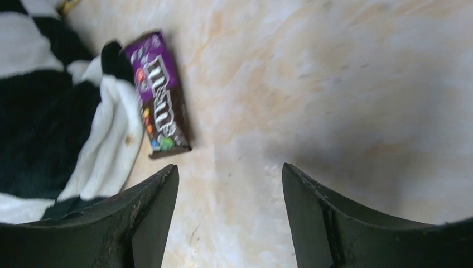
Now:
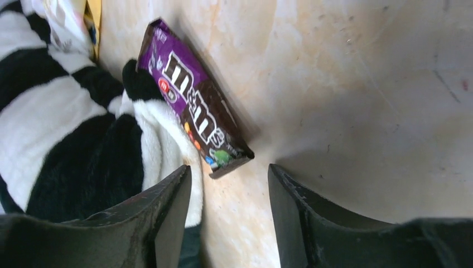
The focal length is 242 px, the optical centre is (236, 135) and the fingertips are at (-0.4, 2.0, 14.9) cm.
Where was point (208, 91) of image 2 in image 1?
[175, 94]
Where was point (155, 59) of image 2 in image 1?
[142, 53]
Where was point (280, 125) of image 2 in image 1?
[216, 135]
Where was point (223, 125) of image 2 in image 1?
[178, 121]
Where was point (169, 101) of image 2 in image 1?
[139, 88]
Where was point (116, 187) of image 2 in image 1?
[58, 139]
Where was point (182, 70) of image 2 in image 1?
[161, 71]
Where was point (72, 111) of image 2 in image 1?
[26, 54]
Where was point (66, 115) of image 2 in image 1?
[17, 54]
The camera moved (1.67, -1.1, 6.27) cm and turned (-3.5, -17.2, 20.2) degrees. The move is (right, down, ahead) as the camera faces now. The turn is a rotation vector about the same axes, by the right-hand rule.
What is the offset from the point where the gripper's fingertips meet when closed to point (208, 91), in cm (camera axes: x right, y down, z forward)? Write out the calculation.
Match in image 1: (175, 94)
Lens distortion: small
Without the rotation = (175, 94) rotated by (3.5, 17.2, -20.2) degrees = (235, 91)
Parallax in x = 235 - 208 = 27 px
Pixels from centre = 235 - 236 = -1 px
Depth = (focal length * move right - pixels from centre * move ahead) / parallax = (242 * 1.67 - (-1) * 6.27) / 27 = (404.14 - (-6.27)) / 27 = 410.41 / 27 = 15.2 cm
Right of the camera = (x - centre x) * depth / focal length = (208 - 236) * 15.2 / 242 = -1.8 cm
Down from the camera = (y - centre y) * depth / focal length = (91 - 135) * 15.2 / 242 = -2.8 cm
From the fingertips = (right, down, depth) - fingertips = (-1.8, -2.8, 15.2) - (-0.4, 2.0, 14.9) = (-1.4, -4.8, 0.3) cm
Would closing now pinch that exact spot? no
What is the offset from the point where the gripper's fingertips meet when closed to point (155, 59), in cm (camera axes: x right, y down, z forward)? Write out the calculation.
Match in image 1: (142, 53)
Lens distortion: small
Without the rotation = (142, 53) rotated by (3.5, 17.2, -20.2) degrees = (194, 67)
Parallax in x = 194 - 155 = 39 px
Pixels from centre = 194 - 236 = -42 px
Depth = (focal length * move right - pixels from centre * move ahead) / parallax = (242 * 1.67 - (-42) * 6.27) / 39 = (404.14 - (-263.34)) / 39 = 667.48 / 39 = 17.1 cm
Right of the camera = (x - centre x) * depth / focal length = (155 - 236) * 17.1 / 242 = -5.7 cm
Down from the camera = (y - centre y) * depth / focal length = (59 - 135) * 17.1 / 242 = -5.4 cm
From the fingertips = (right, down, depth) - fingertips = (-5.7, -5.4, 17.1) - (-0.4, 2.0, 14.9) = (-5.3, -7.4, 2.2) cm
Would closing now pinch that exact spot? no
